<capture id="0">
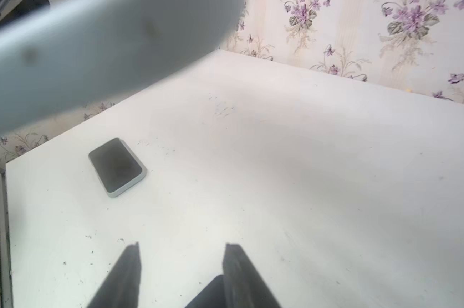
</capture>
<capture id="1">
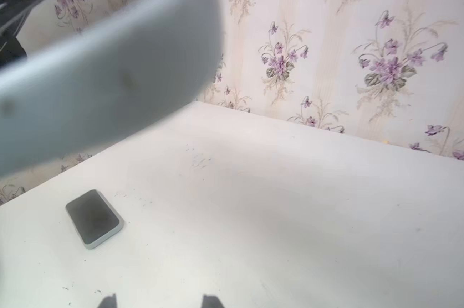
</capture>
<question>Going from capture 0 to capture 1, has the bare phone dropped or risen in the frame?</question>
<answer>Dropped</answer>
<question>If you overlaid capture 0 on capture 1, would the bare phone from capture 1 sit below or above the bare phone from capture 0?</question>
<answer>Below</answer>
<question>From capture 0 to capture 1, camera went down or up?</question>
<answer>Up</answer>
